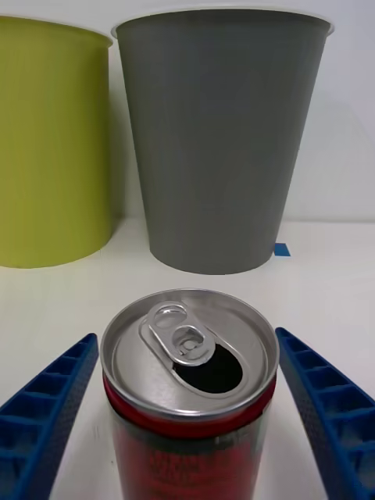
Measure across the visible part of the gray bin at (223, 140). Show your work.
Physical size: about 22.5 cm
Opposite edges: (223, 9), (223, 273)
Size in the image = 273 - 9 = 264 px
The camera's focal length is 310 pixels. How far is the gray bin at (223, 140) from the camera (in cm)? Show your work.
Depth = focal length * physical size / size in the image = 310 * 22.5 / 264 = 26.4 cm
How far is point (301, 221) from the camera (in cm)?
48.1
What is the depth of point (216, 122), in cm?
25.1
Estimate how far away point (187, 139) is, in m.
0.262
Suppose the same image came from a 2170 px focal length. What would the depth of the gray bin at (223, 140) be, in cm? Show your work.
Depth = focal length * physical size / size in the image = 2170 * 22.5 / 264 = 184.9 cm
